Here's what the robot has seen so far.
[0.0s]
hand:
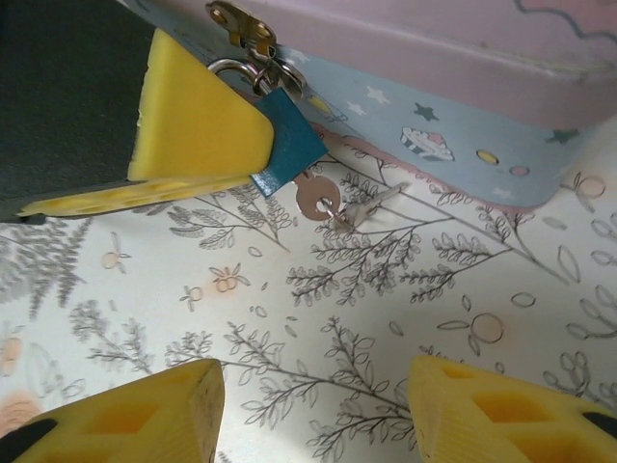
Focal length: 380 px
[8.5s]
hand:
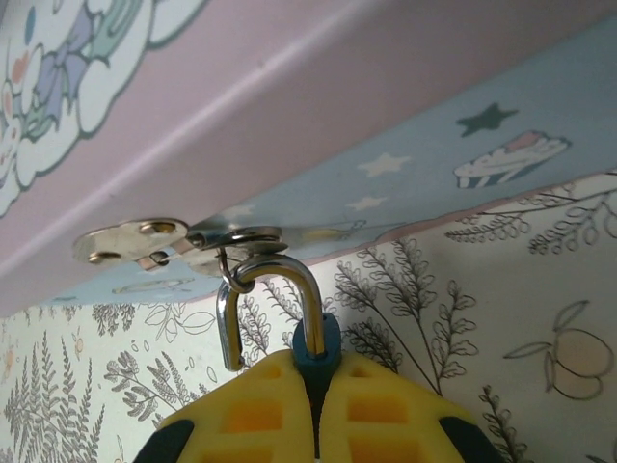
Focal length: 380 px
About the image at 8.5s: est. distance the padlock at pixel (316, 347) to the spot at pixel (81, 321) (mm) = 186
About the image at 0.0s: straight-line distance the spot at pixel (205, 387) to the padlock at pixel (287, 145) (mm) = 68
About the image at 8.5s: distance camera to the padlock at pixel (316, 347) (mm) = 86
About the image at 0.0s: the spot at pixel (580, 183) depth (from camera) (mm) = 118
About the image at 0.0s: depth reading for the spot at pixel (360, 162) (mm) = 145
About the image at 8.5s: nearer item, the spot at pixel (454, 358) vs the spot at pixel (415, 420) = spot at pixel (415, 420)
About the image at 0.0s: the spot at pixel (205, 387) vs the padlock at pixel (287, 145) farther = padlock at pixel (287, 145)
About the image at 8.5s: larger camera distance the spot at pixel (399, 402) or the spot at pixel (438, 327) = spot at pixel (438, 327)
